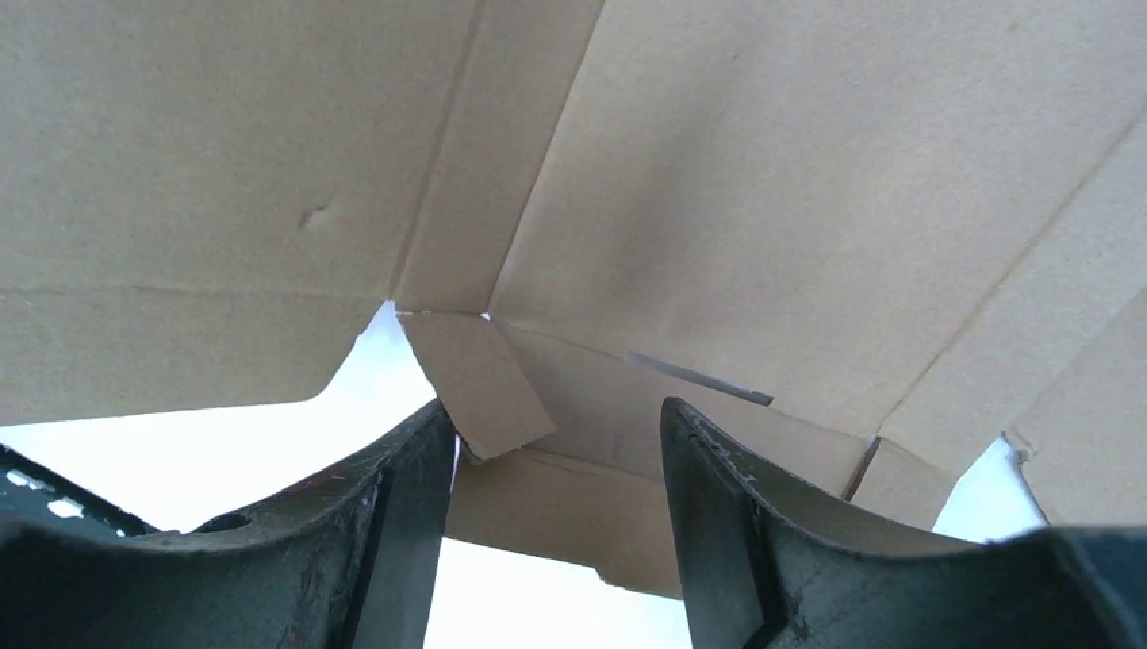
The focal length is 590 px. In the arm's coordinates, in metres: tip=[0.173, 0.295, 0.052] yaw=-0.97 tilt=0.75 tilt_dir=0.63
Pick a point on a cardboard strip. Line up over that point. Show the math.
Cardboard strip: at (464, 354)
Spot straight below the gripper: (558, 409)
Offset right in the picture ≈ -0.023 m
Offset up in the picture ≈ 0.014 m
Picture right, in the arm's axes = (cos(yaw), sin(yaw)) = (cos(-0.97), sin(-0.97)) = (0.565, -0.825)
Picture up, in the arm's axes = (-sin(yaw), cos(yaw)) = (0.825, 0.565)
Move = offset right × picture right + offset up × picture up = -0.023 × (0.565, -0.825) + 0.014 × (0.825, 0.565) = (-0.001, 0.027) m
New position = tip + move = (0.173, 0.295) + (-0.001, 0.027) = (0.172, 0.322) m
Length of the move = √((-0.001)² + 0.027²) = 0.027 m
Lined up before moving (within 0.02 m)? 0.027 ≥ 0.02, so no
